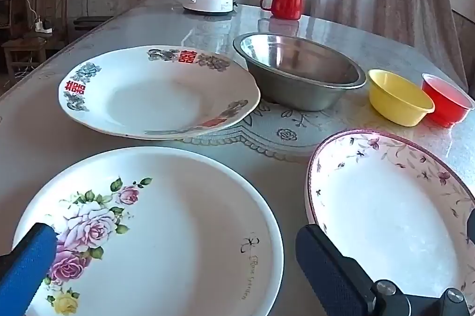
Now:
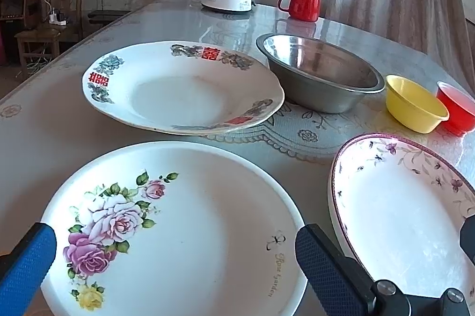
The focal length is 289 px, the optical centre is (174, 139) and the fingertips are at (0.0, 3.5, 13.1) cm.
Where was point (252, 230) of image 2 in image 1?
[225, 233]
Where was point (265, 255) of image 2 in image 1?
[239, 257]
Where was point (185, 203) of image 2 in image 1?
[158, 207]
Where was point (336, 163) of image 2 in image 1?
[313, 161]
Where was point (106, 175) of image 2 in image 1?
[80, 182]
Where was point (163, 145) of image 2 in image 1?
[135, 151]
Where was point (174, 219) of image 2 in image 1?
[147, 223]
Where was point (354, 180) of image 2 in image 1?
[333, 178]
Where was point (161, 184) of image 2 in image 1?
[134, 189]
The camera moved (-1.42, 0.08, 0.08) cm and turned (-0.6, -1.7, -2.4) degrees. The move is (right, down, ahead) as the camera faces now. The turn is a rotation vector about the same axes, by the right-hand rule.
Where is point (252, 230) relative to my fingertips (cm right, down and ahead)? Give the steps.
In image 1: (225, 233)
Lens distortion: too large to triangulate
Estimated depth ≈ 16.9 cm
Right of the camera ≈ 4.9 cm
Down from the camera ≈ 5.6 cm
Offset = (right, down, depth) - fingertips = (4.9, 5.6, 16.9) - (0.0, 3.5, 13.1) = (4.9, 2.1, 3.8) cm
Between the fingers? no
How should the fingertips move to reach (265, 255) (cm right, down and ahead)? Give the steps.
In image 1: (239, 257)
Lens distortion: too large to triangulate
Estimated depth ≈ 15.5 cm
Right of the camera ≈ 5.4 cm
Down from the camera ≈ 6.9 cm
Offset = (right, down, depth) - fingertips = (5.4, 6.9, 15.5) - (0.0, 3.5, 13.1) = (5.4, 3.4, 2.4) cm
Between the fingers? no
